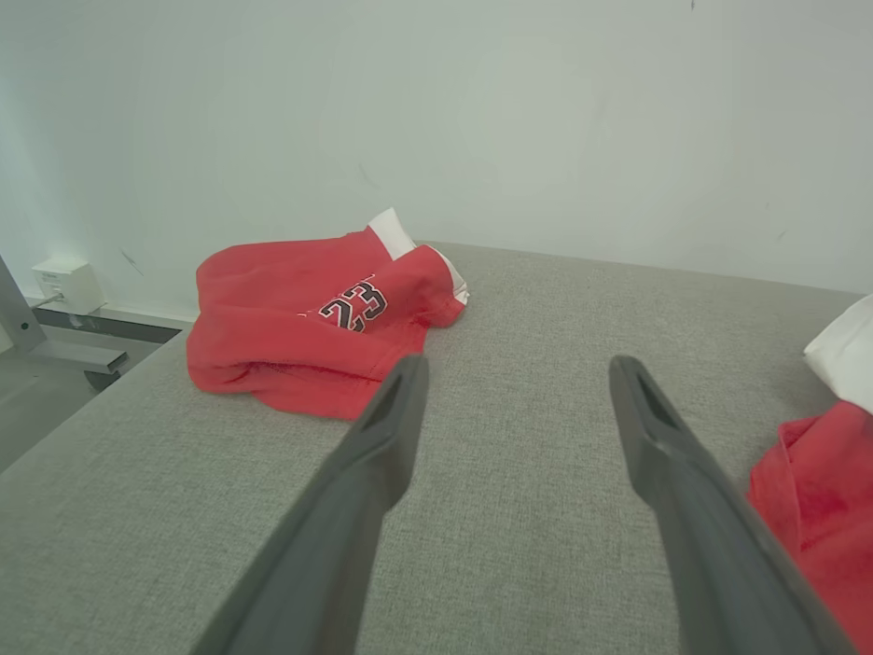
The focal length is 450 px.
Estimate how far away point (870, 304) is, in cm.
26.0
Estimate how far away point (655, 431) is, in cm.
8.2
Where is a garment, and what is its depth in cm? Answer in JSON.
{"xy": [259, 351], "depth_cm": 24.3}
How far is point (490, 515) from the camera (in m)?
0.21
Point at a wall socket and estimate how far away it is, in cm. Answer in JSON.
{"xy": [64, 276], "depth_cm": 74.3}
